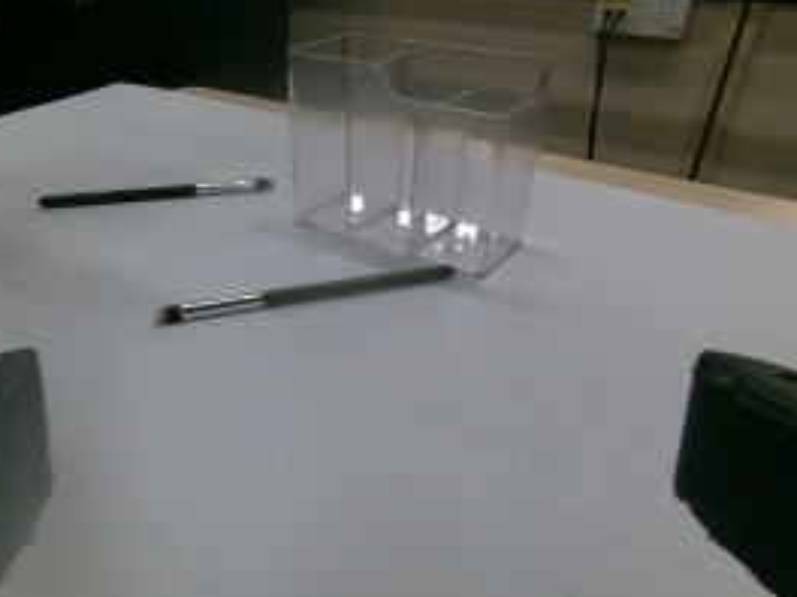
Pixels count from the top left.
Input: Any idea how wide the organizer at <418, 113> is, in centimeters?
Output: Around 13.0cm across.
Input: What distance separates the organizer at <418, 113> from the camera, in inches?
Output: It's roughly 12.5in from the lens.
